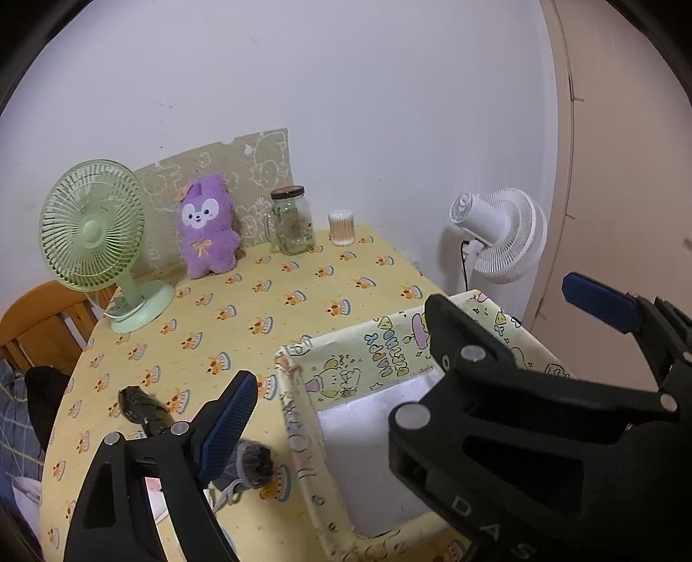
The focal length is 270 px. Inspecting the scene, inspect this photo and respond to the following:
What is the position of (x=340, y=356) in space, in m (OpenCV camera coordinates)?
(-0.007, 0.044, 0.212)

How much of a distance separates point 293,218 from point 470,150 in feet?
1.98

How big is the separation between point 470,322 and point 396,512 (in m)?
0.18

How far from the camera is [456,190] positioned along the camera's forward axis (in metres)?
0.75

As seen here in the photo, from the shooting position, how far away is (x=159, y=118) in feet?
1.26

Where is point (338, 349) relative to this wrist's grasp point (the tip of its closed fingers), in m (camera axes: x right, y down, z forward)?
(-0.008, 0.002, 0.077)

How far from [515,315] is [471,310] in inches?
49.98

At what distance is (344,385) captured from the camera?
0.23 meters

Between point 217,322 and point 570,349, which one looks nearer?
point 217,322

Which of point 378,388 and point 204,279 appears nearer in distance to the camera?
point 378,388

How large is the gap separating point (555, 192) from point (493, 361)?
4.062 feet

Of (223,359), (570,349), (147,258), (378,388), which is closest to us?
(378,388)

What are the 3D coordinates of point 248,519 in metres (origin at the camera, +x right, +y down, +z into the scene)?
(-0.087, 0.188, 0.161)

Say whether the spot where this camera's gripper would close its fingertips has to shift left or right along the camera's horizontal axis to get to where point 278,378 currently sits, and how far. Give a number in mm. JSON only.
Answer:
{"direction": "left", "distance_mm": 47}

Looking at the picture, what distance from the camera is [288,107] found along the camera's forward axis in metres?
0.49

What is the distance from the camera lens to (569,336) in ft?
3.07

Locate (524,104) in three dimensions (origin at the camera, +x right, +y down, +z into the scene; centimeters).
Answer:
(64.8, -72.8, 61.2)

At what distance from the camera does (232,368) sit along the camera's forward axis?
31.3 centimetres

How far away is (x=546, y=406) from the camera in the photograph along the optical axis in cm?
4.6

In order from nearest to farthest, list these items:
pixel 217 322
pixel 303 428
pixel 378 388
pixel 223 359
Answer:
pixel 303 428
pixel 378 388
pixel 223 359
pixel 217 322

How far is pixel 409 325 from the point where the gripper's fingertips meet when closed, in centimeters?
10.8

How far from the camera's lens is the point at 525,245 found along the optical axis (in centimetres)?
56.0

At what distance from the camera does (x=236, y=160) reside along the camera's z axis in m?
0.52

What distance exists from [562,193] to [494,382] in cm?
122.9

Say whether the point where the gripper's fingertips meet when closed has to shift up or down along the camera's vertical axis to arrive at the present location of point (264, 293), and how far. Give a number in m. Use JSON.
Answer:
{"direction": "up", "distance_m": 0.049}

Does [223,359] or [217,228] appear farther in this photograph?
[217,228]

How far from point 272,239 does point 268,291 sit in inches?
9.88
